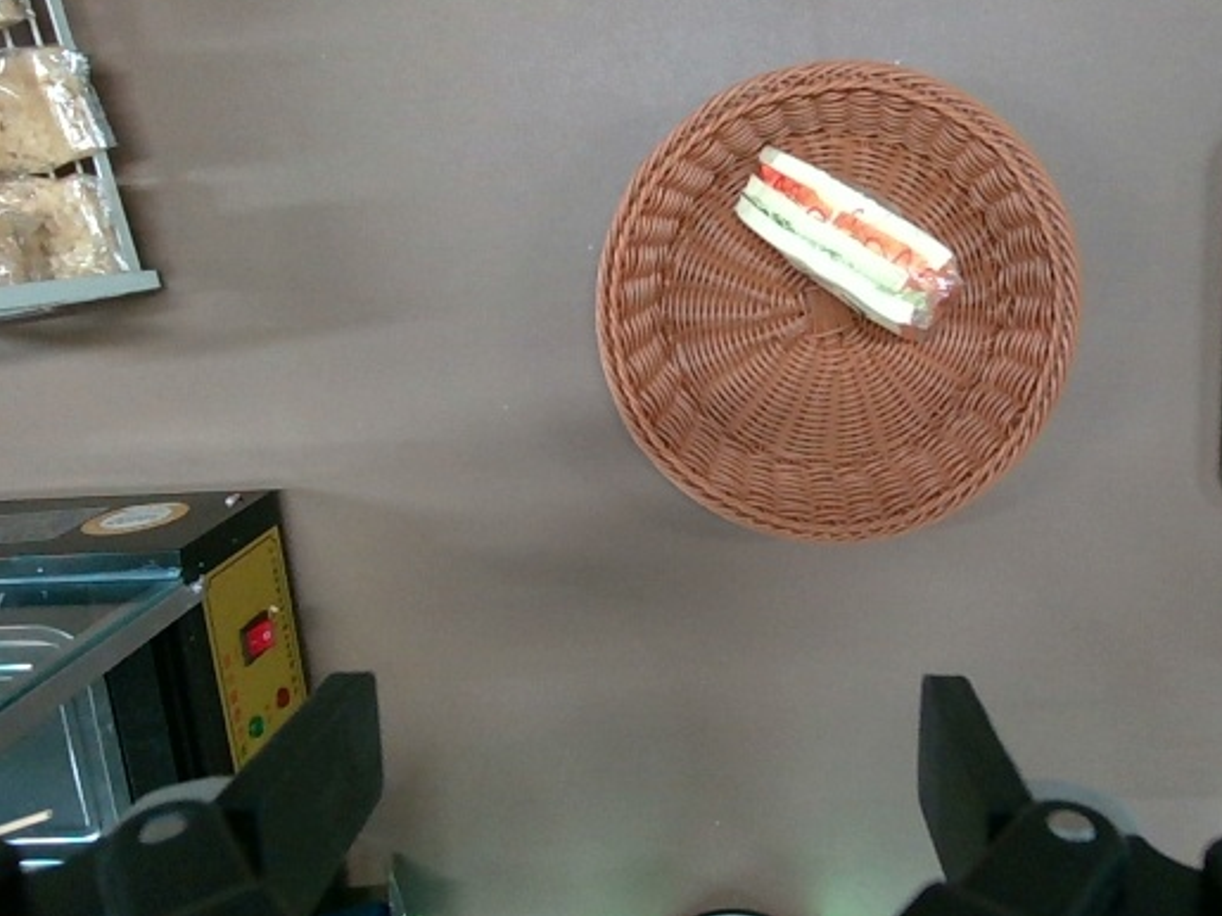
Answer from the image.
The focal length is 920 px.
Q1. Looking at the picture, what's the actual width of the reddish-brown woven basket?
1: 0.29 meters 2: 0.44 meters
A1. 1

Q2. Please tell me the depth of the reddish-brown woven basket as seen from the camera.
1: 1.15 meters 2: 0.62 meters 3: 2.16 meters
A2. 2

